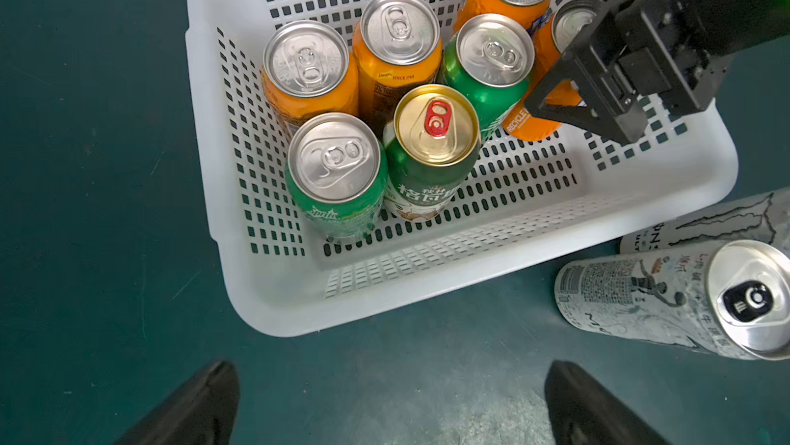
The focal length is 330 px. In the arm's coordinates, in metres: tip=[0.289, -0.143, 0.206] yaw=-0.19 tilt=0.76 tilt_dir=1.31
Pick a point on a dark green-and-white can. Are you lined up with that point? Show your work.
Dark green-and-white can: at (336, 164)
Spot straight below the gripper: (378, 326)
Error right in the picture: about -0.028 m
Error up in the picture: about 0.091 m
Picture right, in the arm's axes = (cos(yaw), sin(yaw)) = (cos(-0.19), sin(-0.19)) = (0.982, -0.189)
Picture up, in the arm's axes = (-sin(yaw), cos(yaw)) = (0.189, 0.982)
Move = error right * picture right + error up * picture up = -0.028 * (0.982, -0.189) + 0.091 * (0.189, 0.982) = (-0.010, 0.095) m
Target = tip + move = (0.289, -0.143) + (-0.010, 0.095) = (0.279, -0.048) m
Distance to move = sqrt((-0.010)^2 + 0.095^2) = 0.096 m
Lined up (within 0.02 m)? 0.096 >= 0.02, so no
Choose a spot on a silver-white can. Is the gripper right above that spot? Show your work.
Silver-white can: at (723, 297)
Spot straight below the gripper: (378, 326)
Error right in the picture: about 0.169 m
Error up in the picture: about 0.019 m
Picture right, in the arm's axes = (cos(yaw), sin(yaw)) = (cos(-0.19), sin(-0.19)) = (0.982, -0.189)
Picture up, in the arm's axes = (-sin(yaw), cos(yaw)) = (0.189, 0.982)
Move = error right * picture right + error up * picture up = 0.169 * (0.982, -0.189) + 0.019 * (0.189, 0.982) = (0.170, -0.013) m
Target = tip + move = (0.289, -0.143) + (0.170, -0.013) = (0.459, -0.156) m
Distance to move = sqrt(0.170^2 + (-0.013)^2) = 0.170 m
Lined up (within 0.02 m)? 0.170 >= 0.02, so no
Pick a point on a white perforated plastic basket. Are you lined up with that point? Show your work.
White perforated plastic basket: at (552, 195)
Spot straight below the gripper: (378, 326)
Error right in the picture: about 0.168 m
Error up in the picture: about 0.109 m
Picture right, in the arm's axes = (cos(yaw), sin(yaw)) = (cos(-0.19), sin(-0.19)) = (0.982, -0.189)
Picture up, in the arm's axes = (-sin(yaw), cos(yaw)) = (0.189, 0.982)
Move = error right * picture right + error up * picture up = 0.168 * (0.982, -0.189) + 0.109 * (0.189, 0.982) = (0.186, 0.075) m
Target = tip + move = (0.289, -0.143) + (0.186, 0.075) = (0.475, -0.068) m
Distance to move = sqrt(0.186^2 + 0.075^2) = 0.201 m
Lined up (within 0.02 m)? 0.201 >= 0.02, so no
